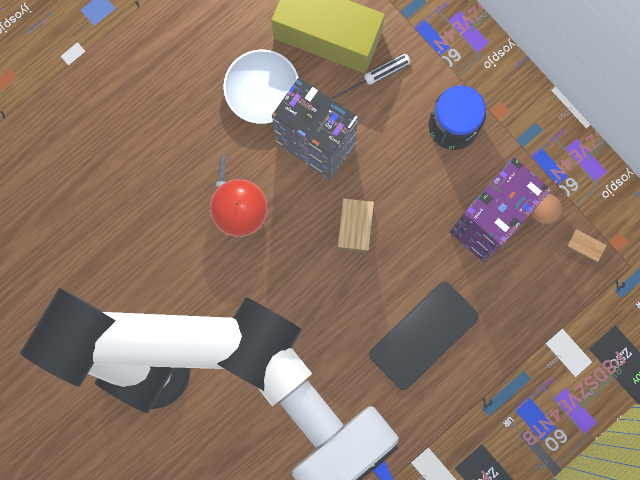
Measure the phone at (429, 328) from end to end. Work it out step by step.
Actual span ≈ 15.2 cm
Opposite edges: (384, 373), (462, 297)
Span in pixels = sqrt((462 - 384)^2 + (373 - 297)^2) = 109 px
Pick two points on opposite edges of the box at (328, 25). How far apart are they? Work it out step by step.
Actual span ≈ 14.6 cm
Opposite edges: (277, 6), (376, 44)
Span in pixels = sqrt((376 - 277)^2 + (44 - 6)^2) = 106 px
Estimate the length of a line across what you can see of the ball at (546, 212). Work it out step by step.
Actual span ≈ 4.0 cm
Opposite edges: (539, 221), (558, 200)
Span in pixels = sqrt((558 - 539)^2 + (221 - 200)^2) = 28 px
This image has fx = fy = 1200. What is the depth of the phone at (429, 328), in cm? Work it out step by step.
Depth = focal length * actual span / span in pixels = 1200 * 15.2 / 109 = 167.3 cm
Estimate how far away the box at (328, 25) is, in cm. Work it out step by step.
Depth = focal length * actual span / span in pixels = 1200 * 14.6 / 106 = 165.3 cm
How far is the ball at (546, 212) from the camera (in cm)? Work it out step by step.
Depth = focal length * actual span / span in pixels = 1200 * 4.0 / 28 = 171.4 cm
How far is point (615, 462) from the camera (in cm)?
205.4
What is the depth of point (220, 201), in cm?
162.9
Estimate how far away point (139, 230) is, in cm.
169.3
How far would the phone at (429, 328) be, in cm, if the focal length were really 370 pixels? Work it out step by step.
Depth = focal length * actual span / span in pixels = 370 * 15.2 / 109 = 51.6 cm
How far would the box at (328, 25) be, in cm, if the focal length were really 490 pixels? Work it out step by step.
Depth = focal length * actual span / span in pixels = 490 * 14.6 / 106 = 67.5 cm
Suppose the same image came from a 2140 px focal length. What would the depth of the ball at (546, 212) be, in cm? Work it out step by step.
Depth = focal length * actual span / span in pixels = 2140 * 4.0 / 28 = 305.7 cm
